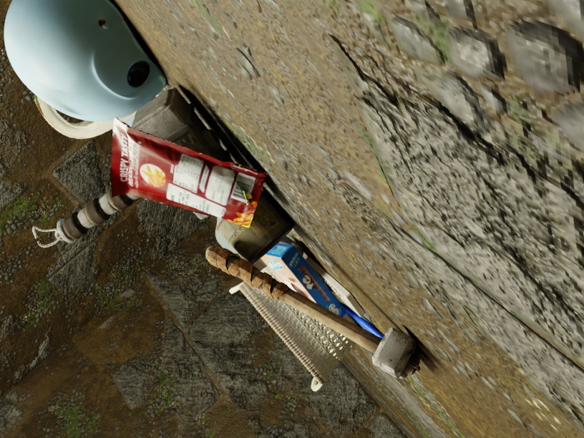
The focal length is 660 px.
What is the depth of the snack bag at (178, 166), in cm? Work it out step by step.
Edges: (111, 156), (257, 204)
Actual size ≈ 20.3 cm
Size in the image = √((257 - 111)² + (204 - 156)²) = 154 px
Depth = focal length × actual size / size in the image = 660 × 20.3 / 154 = 87.0 cm
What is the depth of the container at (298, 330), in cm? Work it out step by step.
Edges: (240, 283), (323, 383)
Actual size ≈ 25.0 cm
Size in the image = √((323 - 240)² + (383 - 283)²) = 130 px
Depth = focal length × actual size / size in the image = 660 × 25.0 / 130 = 126.9 cm
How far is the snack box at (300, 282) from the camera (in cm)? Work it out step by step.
Edges: (279, 242), (343, 316)
Actual size ≈ 15.9 cm
Size in the image = √((343 - 279)² + (316 - 242)²) = 98 px
Depth = focal length × actual size / size in the image = 660 × 15.9 / 98 = 107.1 cm
